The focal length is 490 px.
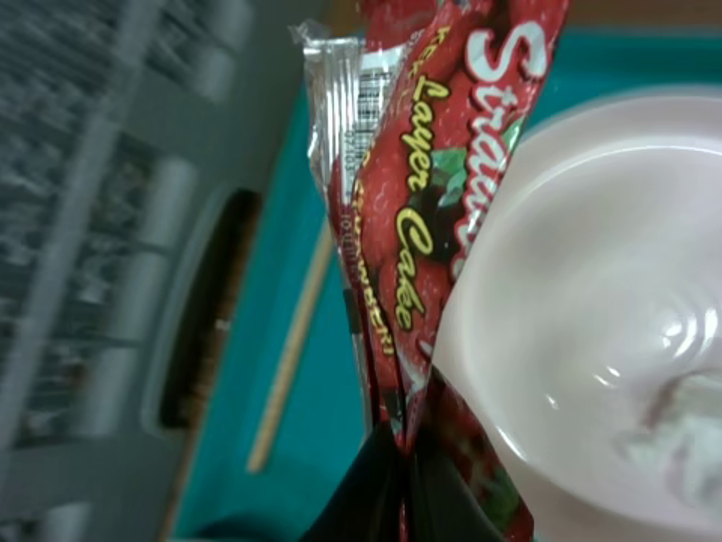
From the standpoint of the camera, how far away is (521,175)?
0.21m

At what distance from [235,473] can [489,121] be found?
268 millimetres

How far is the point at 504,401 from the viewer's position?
207 mm

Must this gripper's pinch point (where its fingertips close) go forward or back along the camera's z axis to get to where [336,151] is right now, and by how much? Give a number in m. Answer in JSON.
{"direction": "back", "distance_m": 0.017}

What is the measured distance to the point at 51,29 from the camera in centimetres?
21.0

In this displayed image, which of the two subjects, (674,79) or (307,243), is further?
(307,243)

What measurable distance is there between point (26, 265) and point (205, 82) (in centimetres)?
12.4

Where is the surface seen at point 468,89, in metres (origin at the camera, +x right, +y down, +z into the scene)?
(0.014, -0.024, 0.063)

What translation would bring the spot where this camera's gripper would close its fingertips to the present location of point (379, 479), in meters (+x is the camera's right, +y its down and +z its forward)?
(-0.005, -0.005, -0.025)

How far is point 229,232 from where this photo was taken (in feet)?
0.99

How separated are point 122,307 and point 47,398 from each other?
5.2cm

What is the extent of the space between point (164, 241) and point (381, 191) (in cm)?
22.6

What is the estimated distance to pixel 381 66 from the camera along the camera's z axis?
0.07 meters

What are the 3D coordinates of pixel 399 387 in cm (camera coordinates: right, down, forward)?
(0.6, 1.7, 7.2)

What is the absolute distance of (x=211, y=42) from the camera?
26.5 centimetres

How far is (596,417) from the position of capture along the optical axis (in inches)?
7.43

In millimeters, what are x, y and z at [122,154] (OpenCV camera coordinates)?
(-113, -56, 241)

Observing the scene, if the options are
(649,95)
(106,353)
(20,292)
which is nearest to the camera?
(649,95)

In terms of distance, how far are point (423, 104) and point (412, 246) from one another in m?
0.02

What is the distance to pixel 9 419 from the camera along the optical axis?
23.0 cm

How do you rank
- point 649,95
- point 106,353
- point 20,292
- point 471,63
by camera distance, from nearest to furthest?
point 471,63 → point 649,95 → point 20,292 → point 106,353

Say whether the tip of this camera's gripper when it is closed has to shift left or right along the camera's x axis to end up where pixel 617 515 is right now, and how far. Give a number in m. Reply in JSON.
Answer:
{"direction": "right", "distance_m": 0.090}

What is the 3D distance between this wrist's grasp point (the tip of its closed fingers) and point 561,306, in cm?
13.4

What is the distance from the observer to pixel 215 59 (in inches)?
10.56

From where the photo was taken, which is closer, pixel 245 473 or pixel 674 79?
pixel 674 79

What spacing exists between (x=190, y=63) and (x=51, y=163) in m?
0.08

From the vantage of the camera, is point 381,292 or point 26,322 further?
point 26,322
